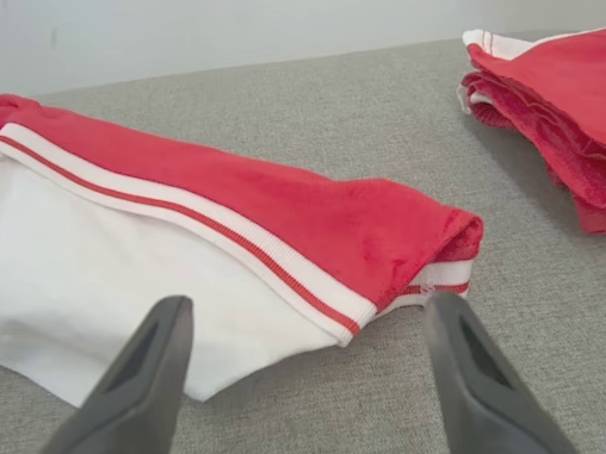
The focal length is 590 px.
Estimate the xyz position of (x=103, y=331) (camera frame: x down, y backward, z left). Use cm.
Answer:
(3.2, -17.9, 6.1)

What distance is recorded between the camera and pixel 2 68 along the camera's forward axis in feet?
1.954

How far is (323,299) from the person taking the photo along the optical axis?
18.9 centimetres

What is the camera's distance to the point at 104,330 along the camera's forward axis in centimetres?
17.9

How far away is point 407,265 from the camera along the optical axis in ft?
0.636

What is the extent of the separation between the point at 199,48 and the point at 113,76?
91 millimetres

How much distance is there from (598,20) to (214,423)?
2.102 feet

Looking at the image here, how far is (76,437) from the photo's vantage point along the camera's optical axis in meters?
0.077

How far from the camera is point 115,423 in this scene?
0.079 m

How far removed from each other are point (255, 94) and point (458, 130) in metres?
0.137

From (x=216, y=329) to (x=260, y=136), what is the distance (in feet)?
0.579

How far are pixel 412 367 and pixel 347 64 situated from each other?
282mm

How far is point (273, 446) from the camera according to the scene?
0.179 metres

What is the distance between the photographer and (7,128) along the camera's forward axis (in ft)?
0.776

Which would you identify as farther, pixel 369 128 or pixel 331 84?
pixel 331 84

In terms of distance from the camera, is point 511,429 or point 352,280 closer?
point 511,429

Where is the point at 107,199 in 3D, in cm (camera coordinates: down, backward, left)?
(-1.0, -21.8, 7.1)

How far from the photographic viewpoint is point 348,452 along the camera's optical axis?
0.176m

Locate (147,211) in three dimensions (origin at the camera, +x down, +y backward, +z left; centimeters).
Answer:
(-0.5, -21.1, 5.5)

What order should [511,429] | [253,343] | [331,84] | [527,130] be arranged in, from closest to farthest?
[511,429]
[253,343]
[527,130]
[331,84]

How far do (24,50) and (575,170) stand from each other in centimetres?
54.0

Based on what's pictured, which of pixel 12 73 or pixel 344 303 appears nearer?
pixel 344 303

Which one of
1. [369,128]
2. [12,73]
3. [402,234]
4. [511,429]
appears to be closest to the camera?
[511,429]
